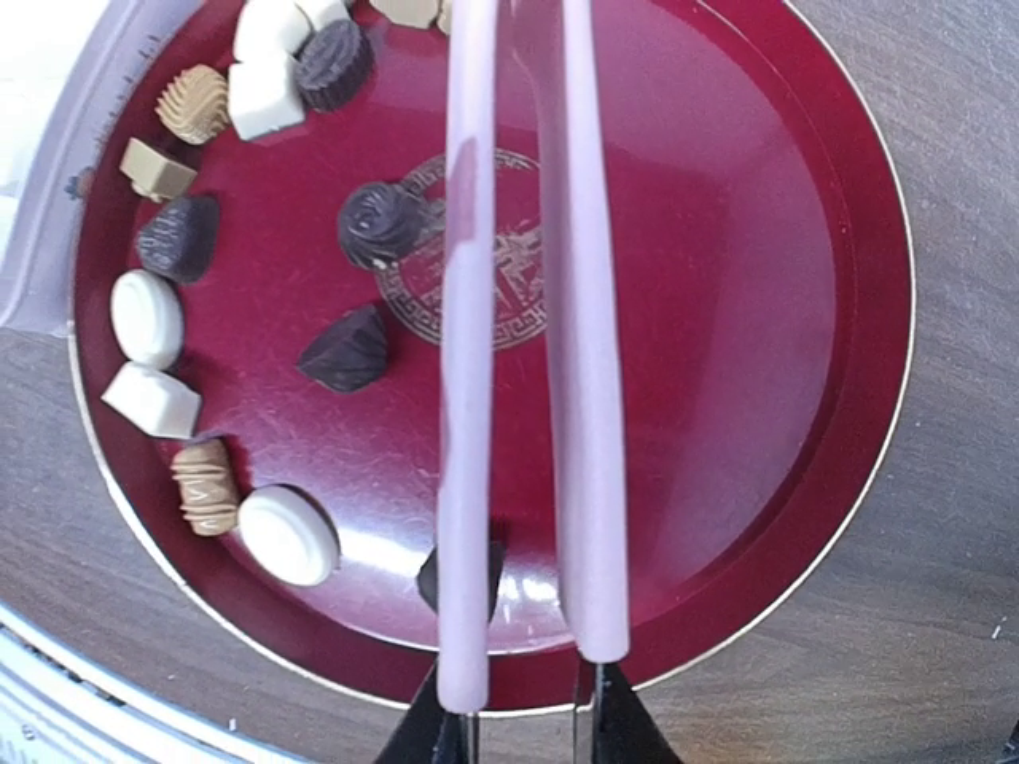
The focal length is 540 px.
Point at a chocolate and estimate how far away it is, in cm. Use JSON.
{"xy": [344, 358], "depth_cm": 14.8}
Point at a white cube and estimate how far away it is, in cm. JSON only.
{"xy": [147, 397], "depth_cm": 14.7}
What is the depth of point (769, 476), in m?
0.174
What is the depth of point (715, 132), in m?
0.176
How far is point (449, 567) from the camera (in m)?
0.062
